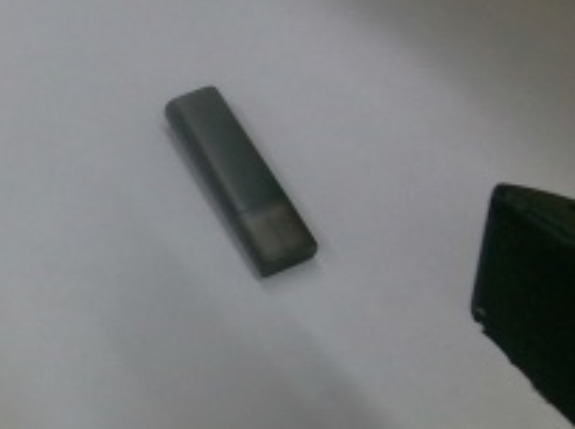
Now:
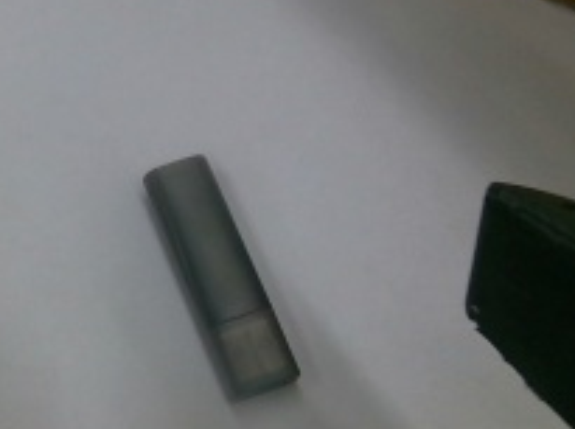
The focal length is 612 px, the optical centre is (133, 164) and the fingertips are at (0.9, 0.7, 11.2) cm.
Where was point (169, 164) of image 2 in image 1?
[186, 94]
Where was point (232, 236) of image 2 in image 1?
[246, 146]
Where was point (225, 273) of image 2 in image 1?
[243, 174]
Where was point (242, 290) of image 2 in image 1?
[260, 184]
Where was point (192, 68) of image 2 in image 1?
[197, 25]
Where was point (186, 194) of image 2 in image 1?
[202, 117]
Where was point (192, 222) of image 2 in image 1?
[209, 138]
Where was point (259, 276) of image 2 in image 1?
[274, 175]
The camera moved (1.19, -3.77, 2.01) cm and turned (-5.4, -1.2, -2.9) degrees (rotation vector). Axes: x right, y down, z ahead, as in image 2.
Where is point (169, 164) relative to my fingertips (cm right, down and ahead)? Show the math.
Match in image 1: (186, 94)
Lens distortion: small
Corrected for the turn = (186, 94) rotated by (5.4, 1.2, 2.9) degrees = (205, 38)
Disparity in y = 38 - 164 = -126 px
Pixels from centre = 38 - 164 = -126 px
Depth = (focal length × move down - pixels from centre × move ahead) / disparity = (612 × (-3.77) - (-126) × 2.01) / (-126) = (-2307.24 - (-253.26)) / (-126) = -2053.98 / (-126) = 16.3 cm
Right of the camera = (x - centre x) × depth / focal length = (169 - 133) × 16.3 / 612 = 1.0 cm
Down from the camera = (y - centre y) × depth / focal length = (164 - 164) × 16.3 / 612 = 0.0 cm
From the fingertips = (right, down, depth) - fingertips = (1.0, 0.0, 16.3) - (0.9, 0.7, 11.2) = (0.1, -0.7, 5.1) cm
If I closed now, would that point be between the fingertips? no
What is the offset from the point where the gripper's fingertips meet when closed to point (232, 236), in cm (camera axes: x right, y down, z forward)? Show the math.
Match in image 1: (246, 146)
Lens distortion: small
Corrected for the turn = (246, 146) rotated by (5.4, 1.2, 2.9) degrees = (262, 94)
Disparity in y = 94 - 236 = -142 px
Pixels from centre = 94 - 164 = -70 px
Depth = (focal length × move down - pixels from centre × move ahead) / disparity = (612 × (-3.77) - (-70) × 2.01) / (-142) = (-2307.24 - (-140.7)) / (-142) = -2166.54 / (-142) = 15.3 cm
Right of the camera = (x - centre x) × depth / focal length = (232 - 133) × 15.3 / 612 = 2.5 cm
Down from the camera = (y - centre y) × depth / focal length = (236 - 164) × 15.3 / 612 = 1.8 cm
From the fingertips = (right, down, depth) - fingertips = (2.5, 1.8, 15.3) - (0.9, 0.7, 11.2) = (1.6, 1.1, 4.1) cm
If I closed now, would that point be between the fingertips? no
